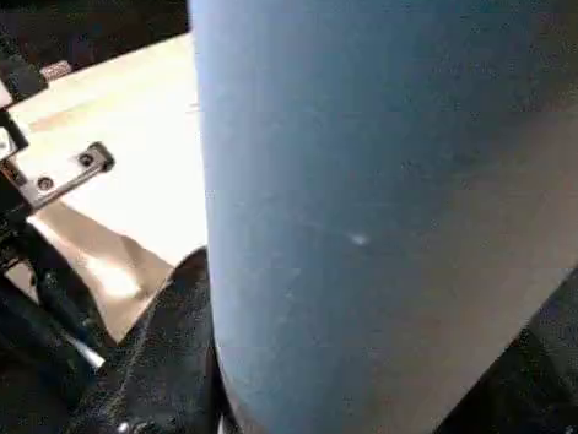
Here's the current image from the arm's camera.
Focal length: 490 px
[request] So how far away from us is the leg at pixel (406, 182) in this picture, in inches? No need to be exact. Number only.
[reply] 2
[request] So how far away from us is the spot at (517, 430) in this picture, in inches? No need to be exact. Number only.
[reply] 3
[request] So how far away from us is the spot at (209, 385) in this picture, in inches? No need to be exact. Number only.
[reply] 3
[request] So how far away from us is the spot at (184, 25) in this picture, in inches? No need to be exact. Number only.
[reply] 22
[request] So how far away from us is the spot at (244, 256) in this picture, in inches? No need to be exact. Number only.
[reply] 2
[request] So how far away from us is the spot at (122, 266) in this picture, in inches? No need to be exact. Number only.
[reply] 10
